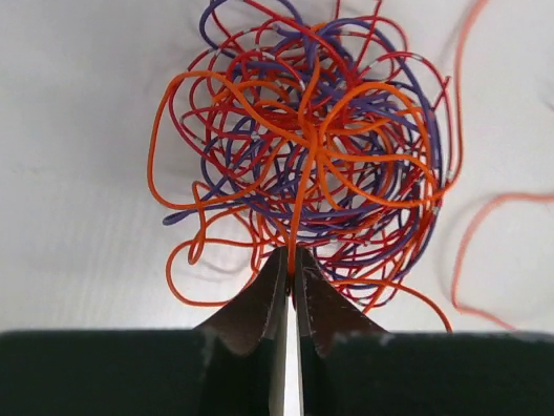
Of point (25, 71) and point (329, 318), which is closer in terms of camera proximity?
point (329, 318)

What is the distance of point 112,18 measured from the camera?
151mm

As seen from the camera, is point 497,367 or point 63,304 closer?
point 497,367

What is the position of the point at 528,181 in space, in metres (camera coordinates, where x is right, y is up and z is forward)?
(0.129, 0.014, 0.201)

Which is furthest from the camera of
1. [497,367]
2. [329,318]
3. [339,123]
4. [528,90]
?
[528,90]

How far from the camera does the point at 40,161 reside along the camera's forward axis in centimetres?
16.5

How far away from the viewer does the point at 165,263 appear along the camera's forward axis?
0.618ft

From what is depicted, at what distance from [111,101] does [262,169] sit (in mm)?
66

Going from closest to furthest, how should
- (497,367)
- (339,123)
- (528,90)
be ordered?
1. (497,367)
2. (339,123)
3. (528,90)

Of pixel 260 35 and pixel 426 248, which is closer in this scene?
pixel 260 35

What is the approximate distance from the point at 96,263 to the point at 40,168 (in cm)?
4.7

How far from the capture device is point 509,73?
180 mm

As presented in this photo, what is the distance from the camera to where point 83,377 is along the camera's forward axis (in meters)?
0.029

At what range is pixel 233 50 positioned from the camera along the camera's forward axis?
0.160 m

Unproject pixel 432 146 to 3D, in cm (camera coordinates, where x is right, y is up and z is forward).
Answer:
(6.4, 2.5, 16.6)

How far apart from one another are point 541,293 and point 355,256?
0.133 m

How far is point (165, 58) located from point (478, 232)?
6.84 inches

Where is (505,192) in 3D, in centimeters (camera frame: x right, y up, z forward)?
(11.7, 0.8, 20.2)

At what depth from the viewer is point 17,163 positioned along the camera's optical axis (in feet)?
0.539

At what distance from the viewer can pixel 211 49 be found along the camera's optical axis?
158 millimetres

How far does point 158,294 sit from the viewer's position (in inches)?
7.64

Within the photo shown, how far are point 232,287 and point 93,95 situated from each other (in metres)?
0.105

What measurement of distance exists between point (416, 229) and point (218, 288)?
0.319ft
